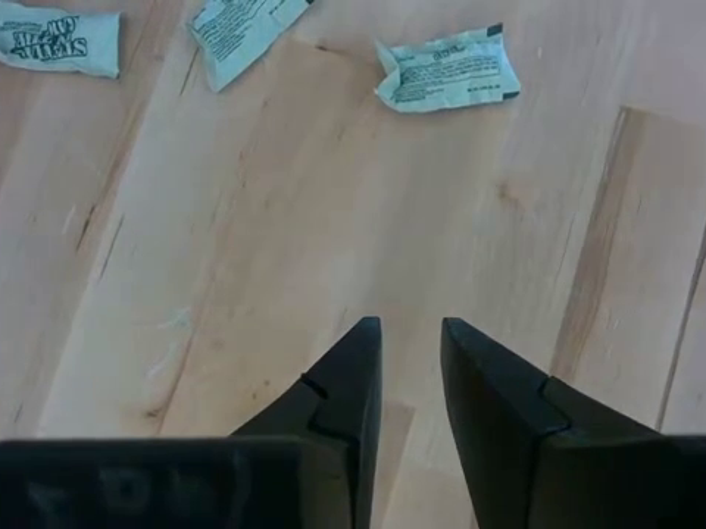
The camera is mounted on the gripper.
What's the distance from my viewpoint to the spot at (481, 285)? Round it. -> 18 centimeters
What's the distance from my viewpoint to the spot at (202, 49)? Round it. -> 19 centimeters
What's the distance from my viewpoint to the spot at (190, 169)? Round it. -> 19 centimeters
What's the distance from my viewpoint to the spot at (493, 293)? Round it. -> 18 centimeters
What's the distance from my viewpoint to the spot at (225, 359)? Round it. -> 18 centimeters
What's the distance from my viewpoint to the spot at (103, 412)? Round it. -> 18 centimeters
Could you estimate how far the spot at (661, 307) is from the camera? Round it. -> 17 centimeters
